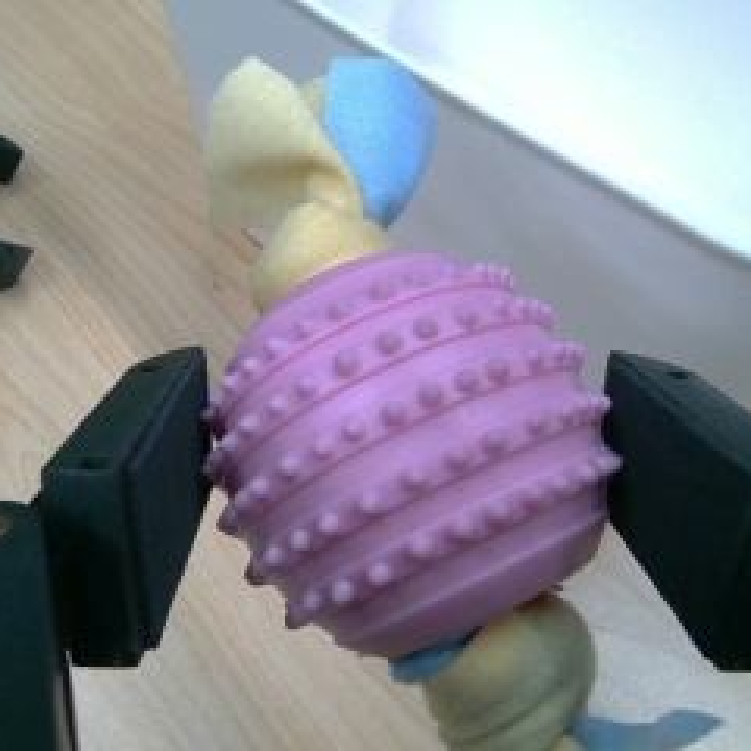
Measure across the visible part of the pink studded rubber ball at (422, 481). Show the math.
Actual size ≈ 4.8 cm
Edge pixels: (320, 275), (490, 617)
Size in pixels = sqrt((490 - 320)^2 + (617 - 275)^2) = 382 px
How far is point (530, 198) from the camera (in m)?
0.159
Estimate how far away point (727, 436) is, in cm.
7.6
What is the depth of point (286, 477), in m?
0.081
